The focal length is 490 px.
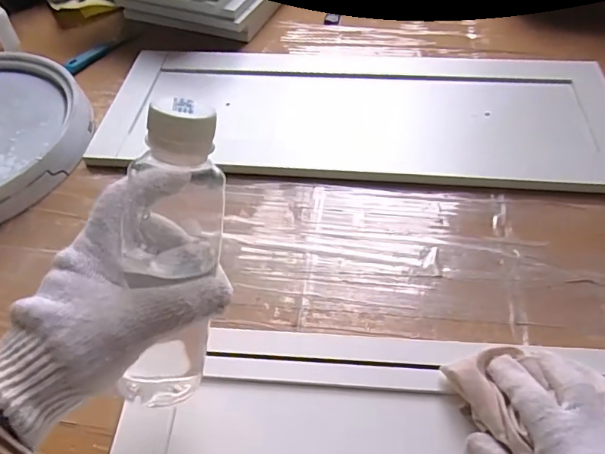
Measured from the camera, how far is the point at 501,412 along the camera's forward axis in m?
0.332

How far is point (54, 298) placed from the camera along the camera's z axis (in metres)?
0.235

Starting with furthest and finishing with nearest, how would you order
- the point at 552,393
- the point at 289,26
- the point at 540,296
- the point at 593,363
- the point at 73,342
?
the point at 289,26, the point at 540,296, the point at 593,363, the point at 552,393, the point at 73,342

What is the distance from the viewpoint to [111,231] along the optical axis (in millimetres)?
254

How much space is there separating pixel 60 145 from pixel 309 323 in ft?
1.106

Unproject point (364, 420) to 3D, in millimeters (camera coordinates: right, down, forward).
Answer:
(48, 150, 381)

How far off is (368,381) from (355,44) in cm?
49.4

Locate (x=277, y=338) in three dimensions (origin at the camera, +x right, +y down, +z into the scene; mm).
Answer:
(-21, 94, 410)

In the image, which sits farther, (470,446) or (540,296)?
(540,296)

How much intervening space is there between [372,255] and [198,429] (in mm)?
214

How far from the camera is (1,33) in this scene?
2.313ft

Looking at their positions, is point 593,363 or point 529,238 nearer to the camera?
point 593,363

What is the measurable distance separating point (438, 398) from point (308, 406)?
0.100 meters

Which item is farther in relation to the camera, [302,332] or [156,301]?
[302,332]

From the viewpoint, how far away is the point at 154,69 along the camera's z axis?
25.83 inches

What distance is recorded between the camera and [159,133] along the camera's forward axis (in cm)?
22.4

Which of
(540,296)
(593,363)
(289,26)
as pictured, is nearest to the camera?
(593,363)

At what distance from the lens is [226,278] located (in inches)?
17.60

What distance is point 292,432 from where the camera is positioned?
15.01 inches

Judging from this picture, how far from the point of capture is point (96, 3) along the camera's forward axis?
807 millimetres

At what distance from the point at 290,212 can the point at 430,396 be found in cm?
22.2

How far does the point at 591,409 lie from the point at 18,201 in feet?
1.745

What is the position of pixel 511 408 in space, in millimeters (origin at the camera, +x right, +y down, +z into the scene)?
(139, 120, 330)
